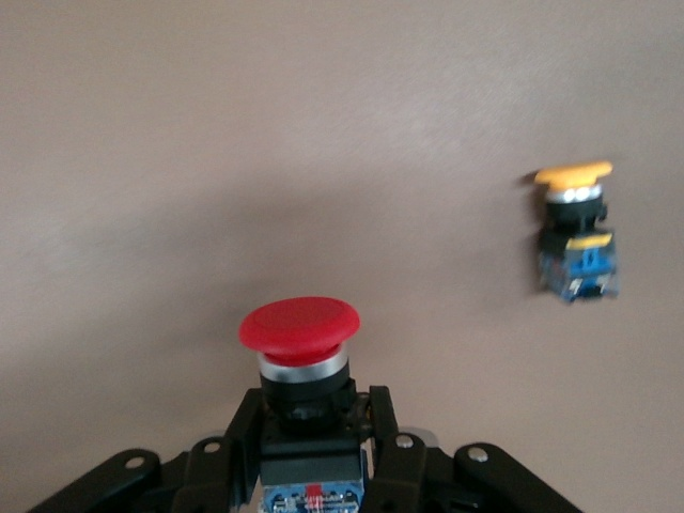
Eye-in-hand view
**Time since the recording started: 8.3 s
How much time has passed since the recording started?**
8.3 seconds have passed since the recording started.

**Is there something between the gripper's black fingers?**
Yes, the gripper's fingers have an object between them.

**what depth is the surface at (18,429) at
Tell me briefly.**
Approximately 11.9 inches.

**How far into the scene is the red-capped button at pixel (300,340), counting from the camera? Tell me briefly.**
4.9 inches, roughly.

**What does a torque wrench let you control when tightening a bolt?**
It lets you control how much turning force is applied to the bolt.

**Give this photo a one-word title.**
Buttons

**Estimate, in the real 3D scene, the distance from the surface at (503,151) to the orange-capped button at pixel (575,233). Tell me briefly.**
Approximately 2.6 inches.

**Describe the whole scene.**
A black gripper holds a push button with a red mushroom-shaped cap. Another push button with a yellow-orange cap lies on a plain, pale surface to the upper right. The picture is slightly blurry, and soft shadows fall across the surface.

